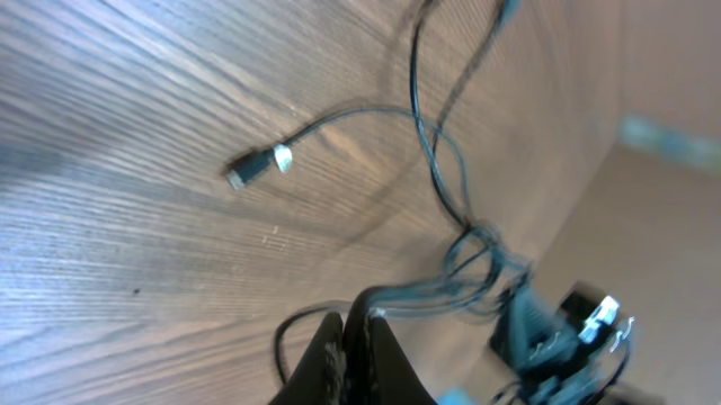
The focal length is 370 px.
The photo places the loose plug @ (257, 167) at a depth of 0.228 m.
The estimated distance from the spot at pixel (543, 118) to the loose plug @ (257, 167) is 0.449 m.
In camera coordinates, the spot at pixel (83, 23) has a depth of 0.143 m.
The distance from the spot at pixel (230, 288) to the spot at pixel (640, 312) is 0.945 m.
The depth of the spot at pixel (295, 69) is 0.217 m.
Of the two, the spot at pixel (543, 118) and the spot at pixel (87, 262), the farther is the spot at pixel (543, 118).
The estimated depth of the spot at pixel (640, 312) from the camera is 0.829 m.
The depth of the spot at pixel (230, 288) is 0.261 m.
